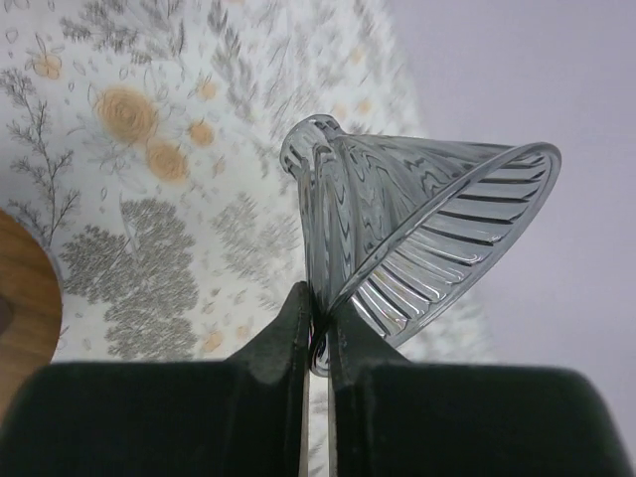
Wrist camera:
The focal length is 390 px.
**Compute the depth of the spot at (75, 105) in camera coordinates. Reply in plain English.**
The z-distance from the camera to the spot at (75, 105) is 26 cm.

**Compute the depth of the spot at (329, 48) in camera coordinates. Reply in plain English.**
The z-distance from the camera to the spot at (329, 48) is 42 cm.

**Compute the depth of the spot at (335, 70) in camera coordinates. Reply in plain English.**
The z-distance from the camera to the spot at (335, 70) is 42 cm.

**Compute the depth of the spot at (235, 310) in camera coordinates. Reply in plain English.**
The z-distance from the camera to the spot at (235, 310) is 32 cm.

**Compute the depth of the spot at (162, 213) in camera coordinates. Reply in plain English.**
The z-distance from the camera to the spot at (162, 213) is 29 cm.

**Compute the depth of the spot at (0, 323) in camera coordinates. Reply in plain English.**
The z-distance from the camera to the spot at (0, 323) is 14 cm.

